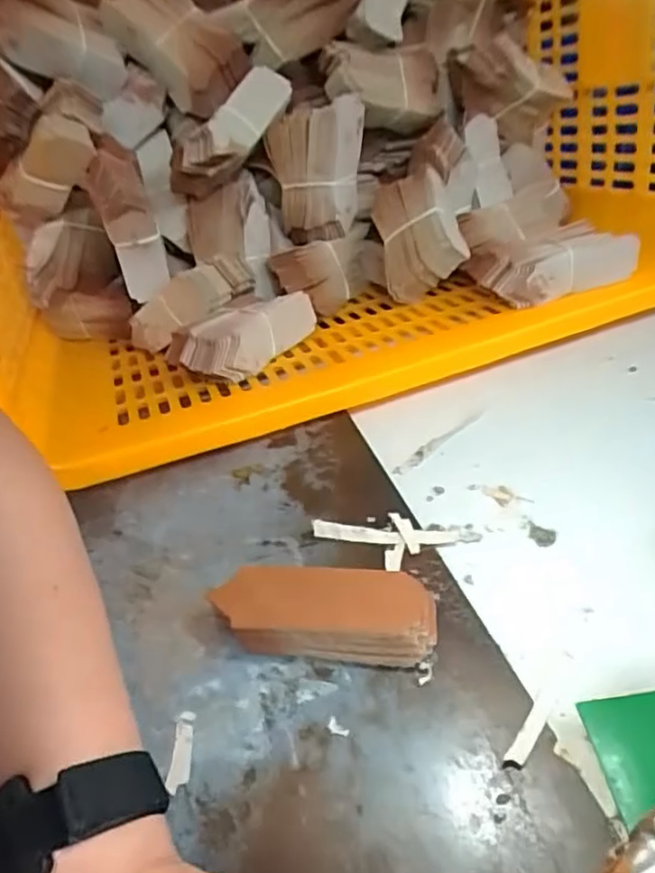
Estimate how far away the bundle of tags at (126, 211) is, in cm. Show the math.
Edge pixels: (98, 141), (159, 290)
Physical span ≈ 13.5 cm
Apparent span = √((159 - 98)² + (290 - 141)²) = 161 px
Focal length ≈ 640 px
Distance from the camera = focal length × physical span / apparent span = 640 × 13.5 / 161 = 53.7 cm
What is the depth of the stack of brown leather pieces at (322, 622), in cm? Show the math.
Edge pixels: (210, 602), (437, 618)
Physical span ≈ 12.6 cm
Apparent span = √((437 - 210)² + (618 - 602)²) = 228 px
Distance from the camera = focal length × physical span / apparent span = 640 × 12.6 / 228 = 35.4 cm
